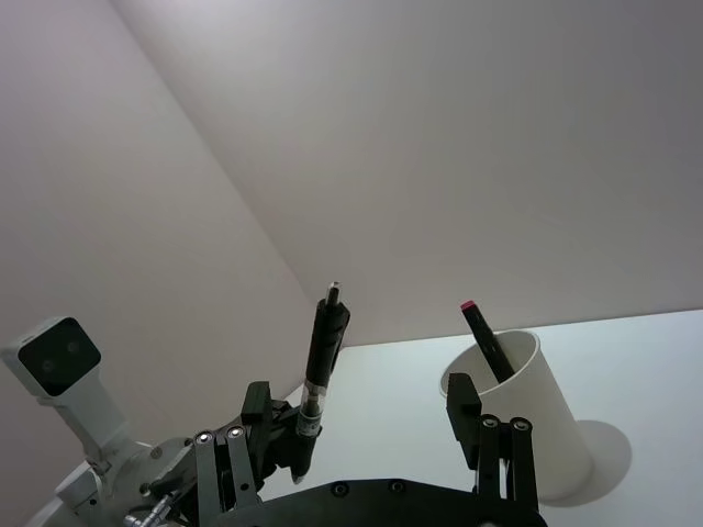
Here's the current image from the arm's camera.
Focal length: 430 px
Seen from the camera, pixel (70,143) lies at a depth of 33.3 inches.
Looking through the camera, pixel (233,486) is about 5.5 inches away.
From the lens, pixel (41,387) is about 11.0 inches away.
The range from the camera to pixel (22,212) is 30.8 inches.
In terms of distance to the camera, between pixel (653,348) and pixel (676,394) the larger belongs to pixel (653,348).
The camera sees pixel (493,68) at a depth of 18.3 inches.
